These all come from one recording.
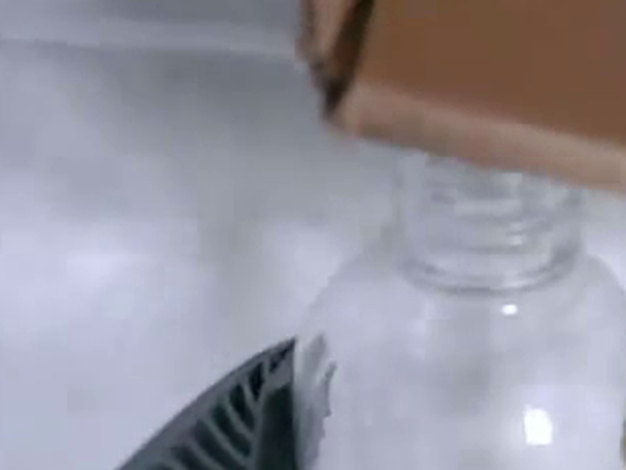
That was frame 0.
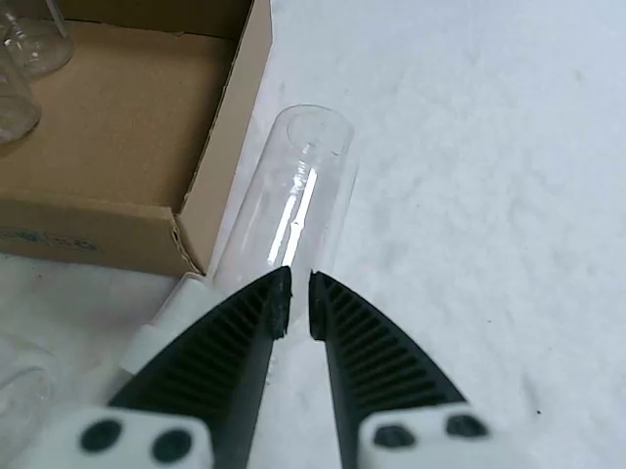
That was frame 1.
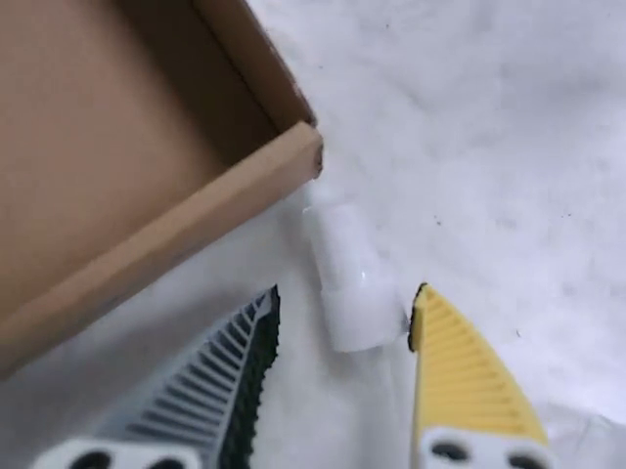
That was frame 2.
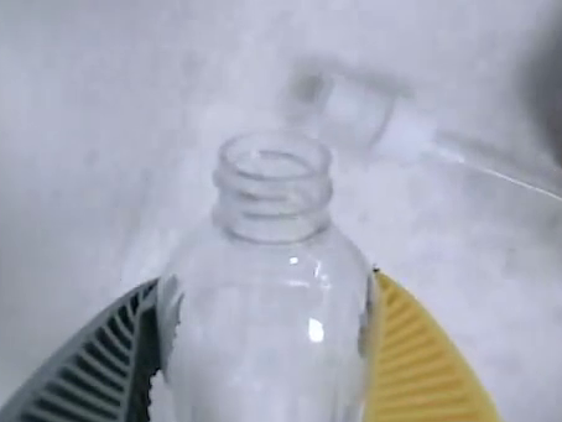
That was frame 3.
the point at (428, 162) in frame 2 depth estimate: 0.146 m.
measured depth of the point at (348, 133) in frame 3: 0.214 m.
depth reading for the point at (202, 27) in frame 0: 0.127 m.
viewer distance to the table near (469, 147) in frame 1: 0.220 m.
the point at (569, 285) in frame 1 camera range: 0.187 m.
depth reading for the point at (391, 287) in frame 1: 0.184 m.
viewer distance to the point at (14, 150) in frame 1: 0.209 m.
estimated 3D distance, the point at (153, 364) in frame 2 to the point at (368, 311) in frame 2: 0.069 m.
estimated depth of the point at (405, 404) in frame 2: 0.138 m.
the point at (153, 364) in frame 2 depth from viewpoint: 0.137 m.
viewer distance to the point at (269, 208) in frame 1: 0.198 m.
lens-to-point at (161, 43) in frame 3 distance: 0.201 m.
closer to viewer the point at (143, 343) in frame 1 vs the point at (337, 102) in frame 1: The point at (143, 343) in frame 1.
